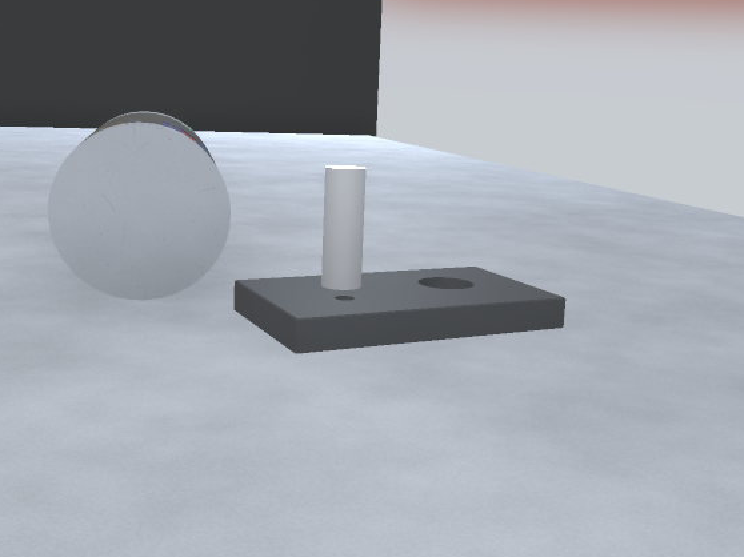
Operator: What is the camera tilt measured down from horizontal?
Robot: About 12 degrees
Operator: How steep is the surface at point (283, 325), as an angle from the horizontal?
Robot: About 90 degrees
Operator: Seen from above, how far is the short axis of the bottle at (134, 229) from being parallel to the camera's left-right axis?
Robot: About 13 degrees
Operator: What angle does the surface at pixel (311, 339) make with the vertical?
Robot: About 0 degrees
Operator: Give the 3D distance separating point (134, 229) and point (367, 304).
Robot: About 0.093 m
